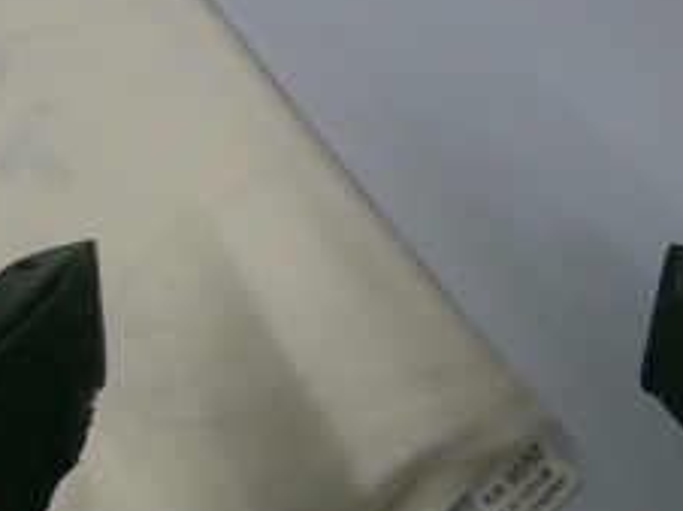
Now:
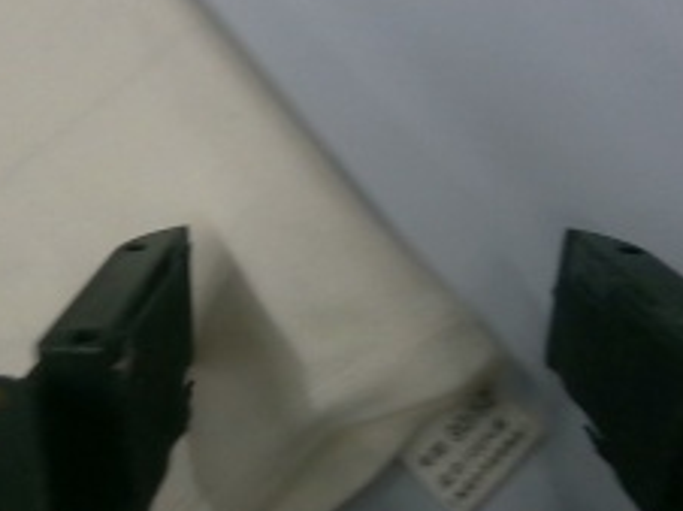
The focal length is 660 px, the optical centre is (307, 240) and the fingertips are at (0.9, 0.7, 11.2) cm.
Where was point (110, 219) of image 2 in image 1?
[234, 295]
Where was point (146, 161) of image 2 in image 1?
[264, 250]
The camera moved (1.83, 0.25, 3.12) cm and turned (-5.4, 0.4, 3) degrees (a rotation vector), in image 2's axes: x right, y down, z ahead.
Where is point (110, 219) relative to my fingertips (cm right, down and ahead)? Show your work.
Match in image 1: (234, 295)
Lens distortion: small
Without the rotation = (234, 295) rotated by (5.4, -0.4, -3) degrees = (231, 237)
Parallax in x = 231 - 110 = 121 px
Pixels from centre = 231 - 307 = -76 px
Depth = (focal length · move right - pixels from centre · move ahead) / parallax = (660 · 1.83 - (-76) · 3.12) / 121 = (1207.8 - (-237.12)) / 121 = 1444.92 / 121 = 11.9 cm
Right of the camera = (x - centre x) · depth / focal length = (110 - 307) · 11.9 / 660 = -3.6 cm
Down from the camera = (y - centre y) · depth / focal length = (219 - 240) · 11.9 / 660 = -0.4 cm
From the fingertips = (right, down, depth) - fingertips = (-3.6, -0.4, 11.9) - (0.9, 0.7, 11.2) = (-4.5, -1.1, 0.7) cm
Between the fingers? maybe
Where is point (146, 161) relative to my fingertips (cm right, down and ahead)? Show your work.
Match in image 1: (264, 250)
Lens distortion: small
Without the rotation = (264, 250) rotated by (5.4, -0.4, -3) degrees = (258, 190)
Parallax in x = 258 - 146 = 112 px
Pixels from centre = 258 - 307 = -49 px
Depth = (focal length · move right - pixels from centre · move ahead) / parallax = (660 · 1.83 - (-49) · 3.12) / 112 = (1207.8 - (-152.88)) / 112 = 1360.68 / 112 = 12.1 cm
Right of the camera = (x - centre x) · depth / focal length = (146 - 307) · 12.1 / 660 = -3.0 cm
Down from the camera = (y - centre y) · depth / focal length = (161 - 240) · 12.1 / 660 = -1.4 cm
From the fingertips = (right, down, depth) - fingertips = (-3.0, -1.4, 12.1) - (0.9, 0.7, 11.2) = (-3.9, -2.1, 0.9) cm
Between the fingers? maybe
